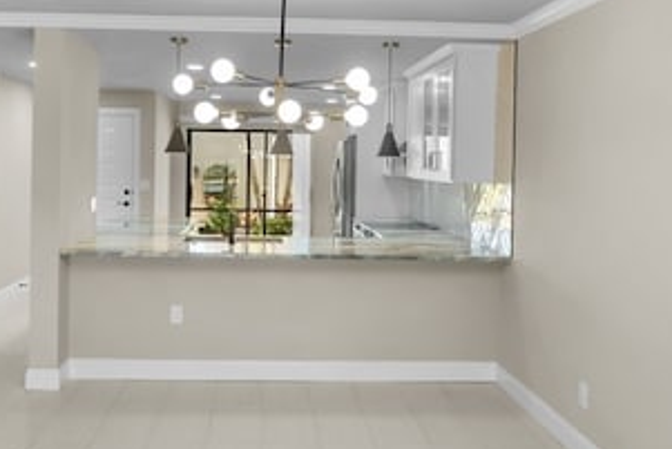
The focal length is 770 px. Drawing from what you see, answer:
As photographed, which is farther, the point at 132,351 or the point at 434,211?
the point at 434,211

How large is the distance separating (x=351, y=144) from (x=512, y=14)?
13.3 feet

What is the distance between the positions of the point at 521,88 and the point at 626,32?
1400mm

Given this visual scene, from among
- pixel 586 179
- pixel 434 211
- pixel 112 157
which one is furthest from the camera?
pixel 112 157

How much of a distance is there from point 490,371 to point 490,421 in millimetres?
802

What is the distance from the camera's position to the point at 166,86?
8129 millimetres

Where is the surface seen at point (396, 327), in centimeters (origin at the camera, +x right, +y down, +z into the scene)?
(39, 67, 527)

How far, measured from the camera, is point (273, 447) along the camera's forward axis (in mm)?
3985

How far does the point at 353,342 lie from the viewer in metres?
5.25

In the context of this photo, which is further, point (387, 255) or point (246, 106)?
point (246, 106)

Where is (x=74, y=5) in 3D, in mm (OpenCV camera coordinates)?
(-1516, -1268, 4308)

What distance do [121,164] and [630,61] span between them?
21.3 feet

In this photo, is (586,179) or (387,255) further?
(387,255)

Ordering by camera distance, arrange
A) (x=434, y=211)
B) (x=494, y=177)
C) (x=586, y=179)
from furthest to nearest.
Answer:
1. (x=434, y=211)
2. (x=494, y=177)
3. (x=586, y=179)

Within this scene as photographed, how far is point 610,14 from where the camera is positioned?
11.9ft

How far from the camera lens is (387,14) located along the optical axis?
4567 mm

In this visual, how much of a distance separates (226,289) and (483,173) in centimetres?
183

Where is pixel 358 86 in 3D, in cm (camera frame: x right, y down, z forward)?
(10, -63, 348)

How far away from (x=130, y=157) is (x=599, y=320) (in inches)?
245

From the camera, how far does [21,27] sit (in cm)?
459

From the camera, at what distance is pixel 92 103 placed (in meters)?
5.65

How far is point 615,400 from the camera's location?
363 centimetres

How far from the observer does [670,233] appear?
313 cm
